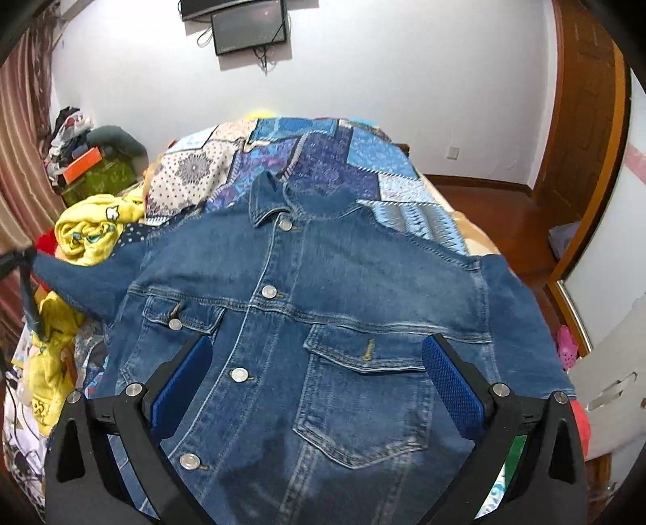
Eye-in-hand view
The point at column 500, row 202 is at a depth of 1375 mm.
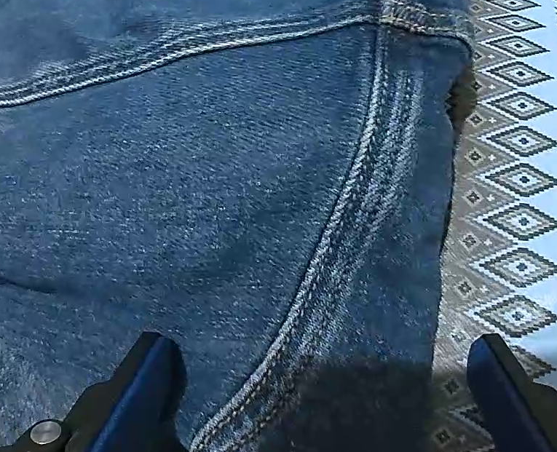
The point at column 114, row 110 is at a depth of 142 mm.
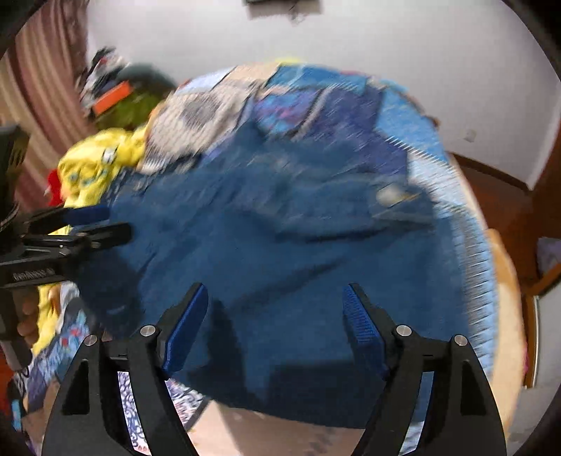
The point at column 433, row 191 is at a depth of 276 mm.
